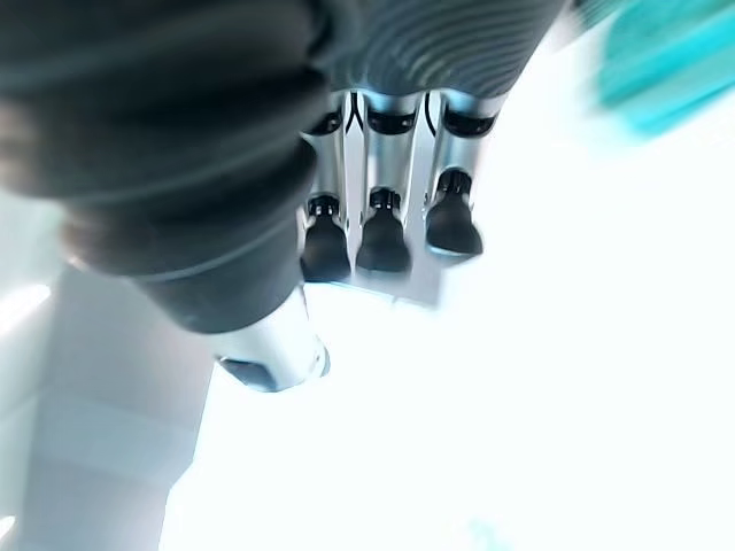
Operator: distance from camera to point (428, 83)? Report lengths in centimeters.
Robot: 7.7cm.
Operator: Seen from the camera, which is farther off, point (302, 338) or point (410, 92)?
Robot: Point (302, 338).
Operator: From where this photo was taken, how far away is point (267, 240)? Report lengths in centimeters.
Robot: 8.2cm.
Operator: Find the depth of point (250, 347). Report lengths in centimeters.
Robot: 14.4cm.
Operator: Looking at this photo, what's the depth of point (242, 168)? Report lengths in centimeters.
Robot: 6.3cm.
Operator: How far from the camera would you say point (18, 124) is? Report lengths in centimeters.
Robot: 4.9cm.
